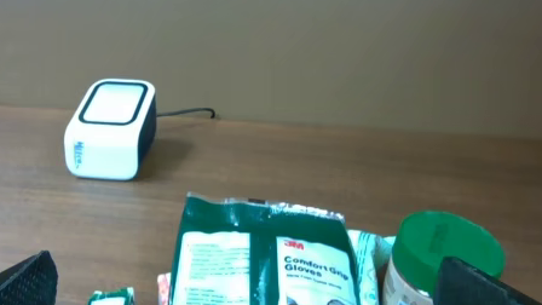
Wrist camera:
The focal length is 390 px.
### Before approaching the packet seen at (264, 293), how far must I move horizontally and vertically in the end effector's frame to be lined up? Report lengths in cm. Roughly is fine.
1 right and 13 down

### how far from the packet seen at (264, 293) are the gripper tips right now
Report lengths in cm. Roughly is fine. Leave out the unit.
18

